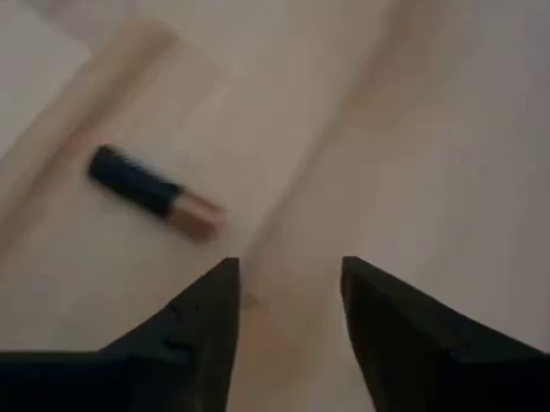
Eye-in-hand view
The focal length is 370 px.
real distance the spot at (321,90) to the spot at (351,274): 9 cm
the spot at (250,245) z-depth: 14 cm
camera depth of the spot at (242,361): 13 cm
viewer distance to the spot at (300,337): 14 cm
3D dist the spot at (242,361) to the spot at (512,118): 17 cm
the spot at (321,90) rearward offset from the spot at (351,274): 7 cm
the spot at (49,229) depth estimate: 12 cm
